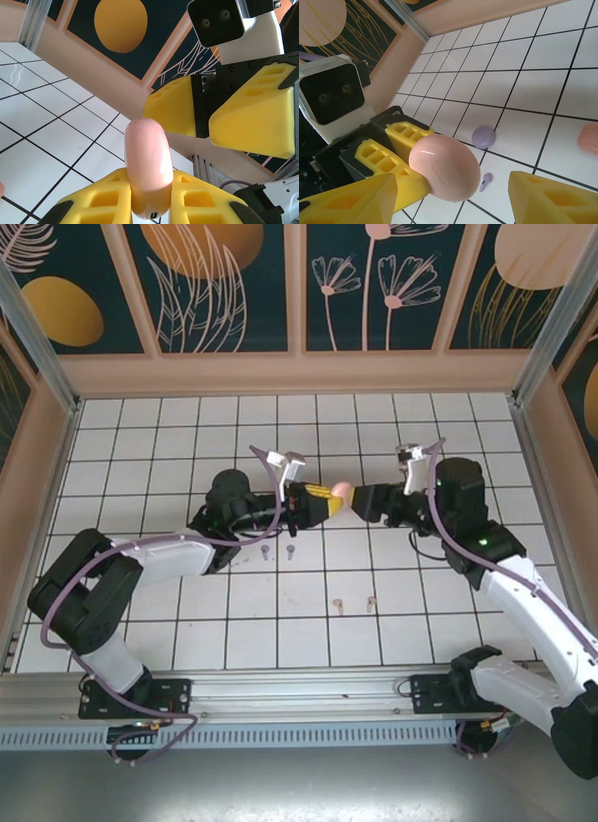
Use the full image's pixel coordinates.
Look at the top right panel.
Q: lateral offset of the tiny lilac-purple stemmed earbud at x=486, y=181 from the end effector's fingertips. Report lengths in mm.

Right: 67 millimetres.

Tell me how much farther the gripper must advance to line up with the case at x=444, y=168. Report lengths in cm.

Approximately 1.4 centimetres.

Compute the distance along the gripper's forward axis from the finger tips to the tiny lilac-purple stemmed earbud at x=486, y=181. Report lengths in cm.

Approximately 17.9 centimetres.

